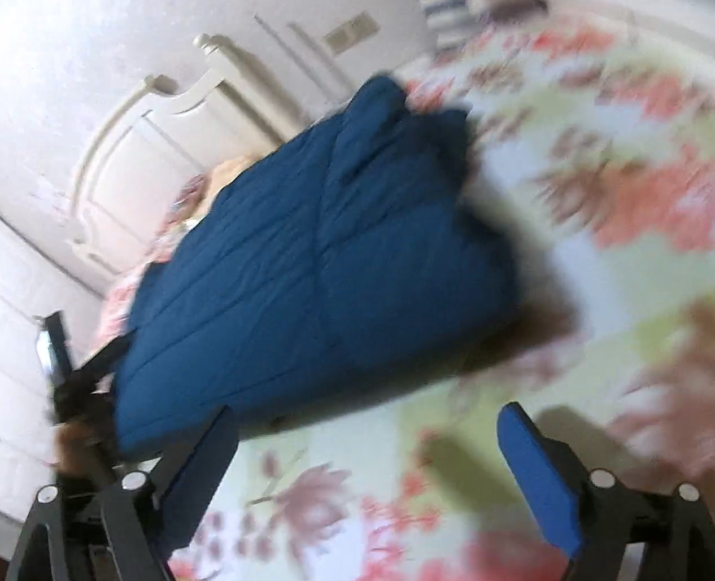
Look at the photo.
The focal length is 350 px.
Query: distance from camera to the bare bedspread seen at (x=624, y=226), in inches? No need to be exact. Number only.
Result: 5
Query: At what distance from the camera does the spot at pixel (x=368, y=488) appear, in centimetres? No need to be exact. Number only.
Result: 15
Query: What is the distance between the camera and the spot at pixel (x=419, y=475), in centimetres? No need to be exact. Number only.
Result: 14
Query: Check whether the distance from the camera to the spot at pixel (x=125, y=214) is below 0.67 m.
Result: No
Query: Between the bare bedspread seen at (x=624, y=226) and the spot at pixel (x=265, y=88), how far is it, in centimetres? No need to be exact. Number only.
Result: 127
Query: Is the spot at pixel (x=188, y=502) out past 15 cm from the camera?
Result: No
